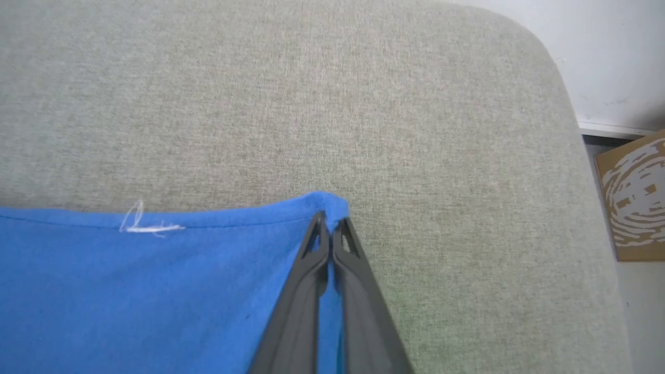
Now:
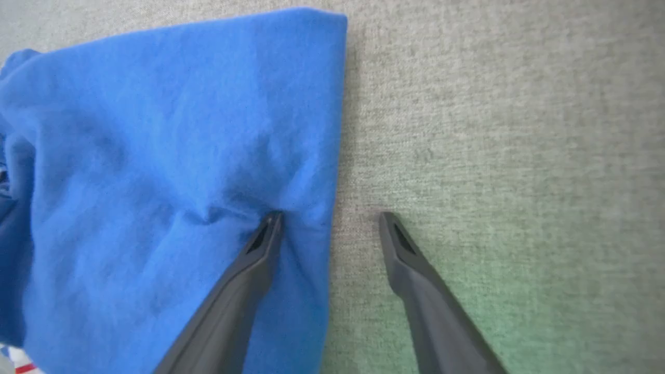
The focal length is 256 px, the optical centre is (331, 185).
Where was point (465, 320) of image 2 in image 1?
on the gripper
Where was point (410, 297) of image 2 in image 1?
on the gripper
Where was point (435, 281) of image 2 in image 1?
on the gripper
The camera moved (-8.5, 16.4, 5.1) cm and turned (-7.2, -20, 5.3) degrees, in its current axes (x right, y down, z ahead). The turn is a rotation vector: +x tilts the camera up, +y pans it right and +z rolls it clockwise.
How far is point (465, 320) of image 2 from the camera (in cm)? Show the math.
In image 1: it moves with the camera, so can't triangulate
Depth ≈ 6.0 cm
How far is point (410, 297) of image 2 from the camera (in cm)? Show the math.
In image 1: it moves with the camera, so can't triangulate
Depth ≈ 7.4 cm
